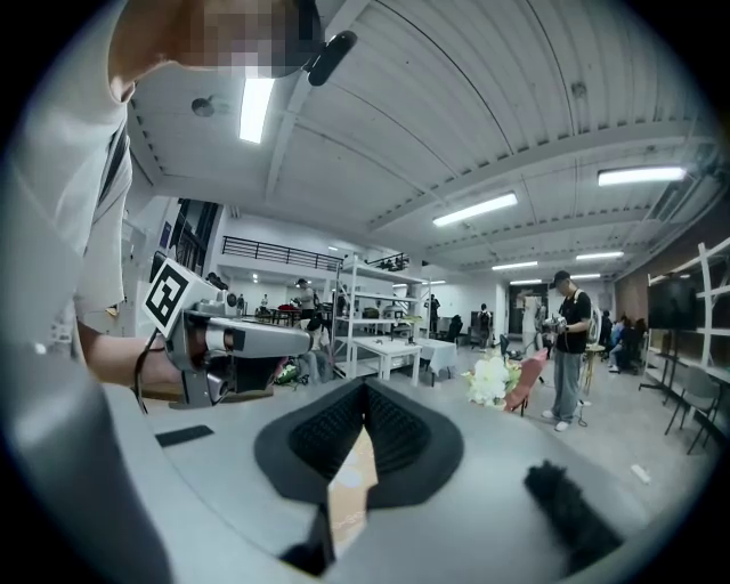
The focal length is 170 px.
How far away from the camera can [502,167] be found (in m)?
1.382

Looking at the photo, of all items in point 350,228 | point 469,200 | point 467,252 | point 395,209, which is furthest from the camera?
point 467,252

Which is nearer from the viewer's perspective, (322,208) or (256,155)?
(256,155)

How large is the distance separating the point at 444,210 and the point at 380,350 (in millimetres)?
2556

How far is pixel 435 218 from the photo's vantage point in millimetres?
2411

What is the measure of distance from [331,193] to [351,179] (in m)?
0.481

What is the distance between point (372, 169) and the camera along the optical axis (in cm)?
194.5

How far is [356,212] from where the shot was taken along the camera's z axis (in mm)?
3042

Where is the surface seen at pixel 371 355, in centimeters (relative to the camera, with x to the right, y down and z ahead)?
(7.5, 142.4, 376.6)

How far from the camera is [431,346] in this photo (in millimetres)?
2712

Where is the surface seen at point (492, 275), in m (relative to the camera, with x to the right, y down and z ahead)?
(4.384, -0.616, 5.269)

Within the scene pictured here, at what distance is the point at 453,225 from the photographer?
3.199 meters

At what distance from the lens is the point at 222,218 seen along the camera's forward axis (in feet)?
17.965

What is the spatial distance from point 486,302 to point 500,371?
635.9 cm

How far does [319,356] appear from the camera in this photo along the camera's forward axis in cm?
265.2

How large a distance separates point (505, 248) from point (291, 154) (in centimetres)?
514.1

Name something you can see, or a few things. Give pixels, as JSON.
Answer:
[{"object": "person", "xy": [567, 342]}]

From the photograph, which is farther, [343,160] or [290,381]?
[290,381]
